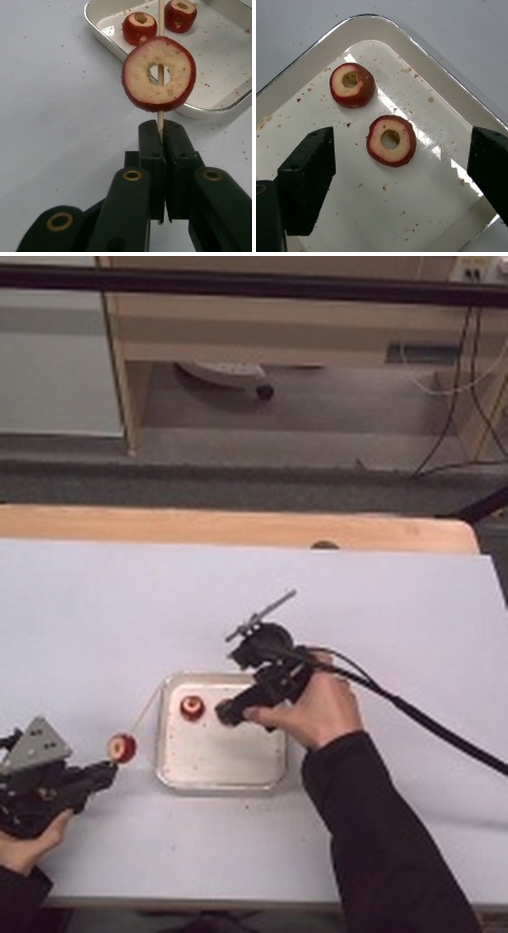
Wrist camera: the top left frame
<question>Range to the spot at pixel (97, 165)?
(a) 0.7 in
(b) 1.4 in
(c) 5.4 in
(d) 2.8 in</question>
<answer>c</answer>
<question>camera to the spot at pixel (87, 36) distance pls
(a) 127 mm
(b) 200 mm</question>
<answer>b</answer>
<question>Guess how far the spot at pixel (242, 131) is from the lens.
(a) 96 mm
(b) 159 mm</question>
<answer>b</answer>
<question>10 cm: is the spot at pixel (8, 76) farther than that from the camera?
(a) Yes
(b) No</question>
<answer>a</answer>
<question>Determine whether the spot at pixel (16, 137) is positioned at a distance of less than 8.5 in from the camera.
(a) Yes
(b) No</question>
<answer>a</answer>
